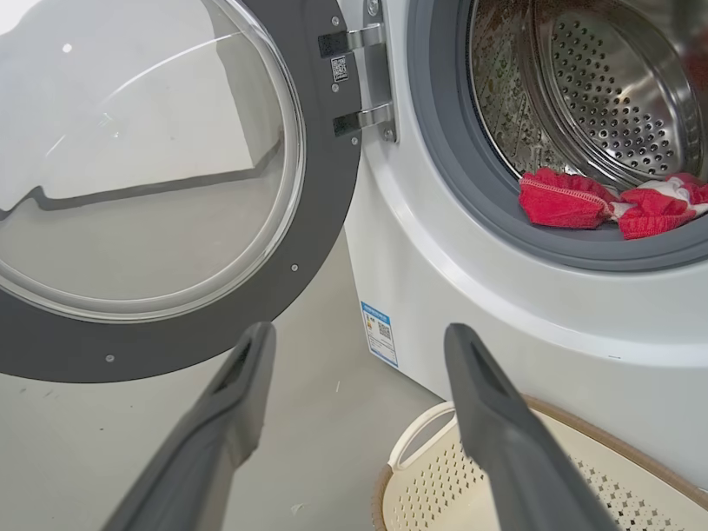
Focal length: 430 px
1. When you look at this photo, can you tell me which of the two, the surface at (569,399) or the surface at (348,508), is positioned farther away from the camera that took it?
The surface at (348,508).
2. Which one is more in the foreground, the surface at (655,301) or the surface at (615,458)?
The surface at (655,301).
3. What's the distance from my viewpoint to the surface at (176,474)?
About 64 millimeters.
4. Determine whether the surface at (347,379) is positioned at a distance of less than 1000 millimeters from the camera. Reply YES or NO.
YES.
